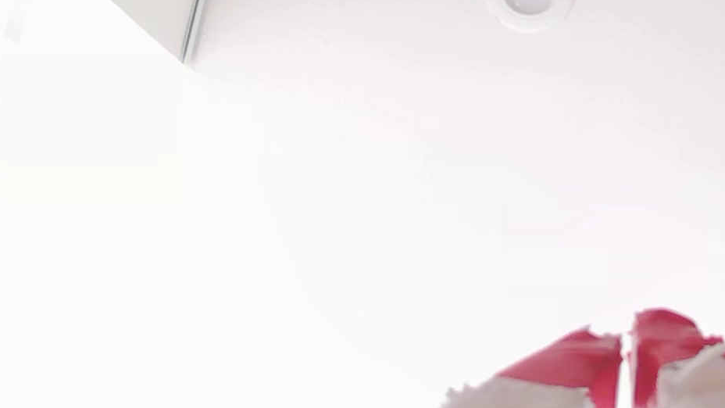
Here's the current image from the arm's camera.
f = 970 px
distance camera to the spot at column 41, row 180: 85.8 centimetres.
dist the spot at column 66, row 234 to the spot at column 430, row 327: 35.0 centimetres.
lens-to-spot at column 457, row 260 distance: 75.2 centimetres.
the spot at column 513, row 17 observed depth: 77.3 centimetres.
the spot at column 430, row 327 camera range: 74.8 centimetres.
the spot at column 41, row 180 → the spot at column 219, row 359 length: 25.0 centimetres.
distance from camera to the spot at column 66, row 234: 84.1 centimetres.
